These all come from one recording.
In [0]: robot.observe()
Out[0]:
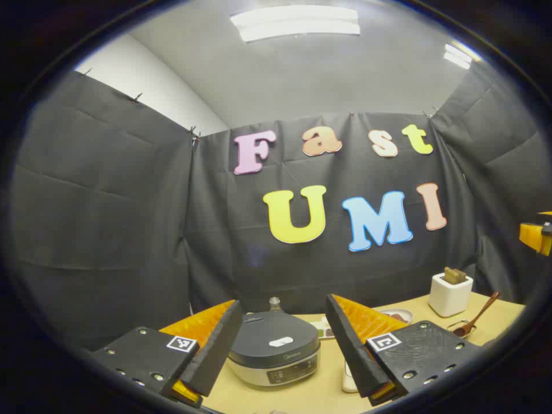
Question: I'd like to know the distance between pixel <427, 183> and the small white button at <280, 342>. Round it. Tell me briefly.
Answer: Roughly 1.2 meters.

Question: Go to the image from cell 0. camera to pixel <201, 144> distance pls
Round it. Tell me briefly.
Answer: Somewhere near 1.3 meters.

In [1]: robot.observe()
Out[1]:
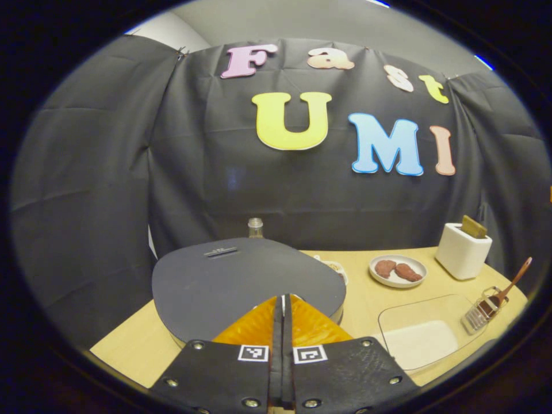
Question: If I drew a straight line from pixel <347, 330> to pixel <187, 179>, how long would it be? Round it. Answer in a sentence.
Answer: My estimate is 0.9 meters.

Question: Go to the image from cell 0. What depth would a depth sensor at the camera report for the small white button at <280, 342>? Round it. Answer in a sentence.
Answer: I'd estimate 0.3 meters.

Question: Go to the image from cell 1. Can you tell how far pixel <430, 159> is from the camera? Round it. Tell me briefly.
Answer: Roughly 0.6 meters.

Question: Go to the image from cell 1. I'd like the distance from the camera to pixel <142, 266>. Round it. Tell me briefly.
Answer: Looks like 0.7 meters.

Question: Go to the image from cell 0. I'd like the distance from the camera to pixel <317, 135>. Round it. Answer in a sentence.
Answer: Pixel <317, 135> sits about 1.1 meters away.

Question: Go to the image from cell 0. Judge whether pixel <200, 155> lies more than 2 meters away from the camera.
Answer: no

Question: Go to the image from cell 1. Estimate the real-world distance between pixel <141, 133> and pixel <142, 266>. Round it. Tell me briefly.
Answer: Just about 0.7 meters.

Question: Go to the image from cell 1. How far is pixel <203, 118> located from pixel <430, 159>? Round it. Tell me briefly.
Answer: Straight line: 1.1 meters.

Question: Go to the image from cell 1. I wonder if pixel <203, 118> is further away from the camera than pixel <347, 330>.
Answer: yes

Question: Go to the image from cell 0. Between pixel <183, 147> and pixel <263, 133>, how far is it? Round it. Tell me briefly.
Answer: ~0.6 meters

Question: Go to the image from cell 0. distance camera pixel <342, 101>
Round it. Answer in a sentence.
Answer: It's 2.4 meters away.

